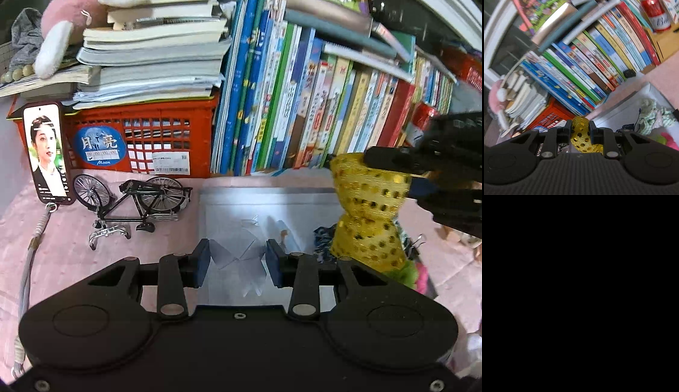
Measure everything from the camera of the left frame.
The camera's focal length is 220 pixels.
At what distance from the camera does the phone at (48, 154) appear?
238 mm
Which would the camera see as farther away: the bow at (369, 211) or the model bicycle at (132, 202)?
the model bicycle
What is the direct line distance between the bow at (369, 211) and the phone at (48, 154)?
397 mm
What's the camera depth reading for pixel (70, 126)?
271 mm
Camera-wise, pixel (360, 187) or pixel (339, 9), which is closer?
pixel (360, 187)
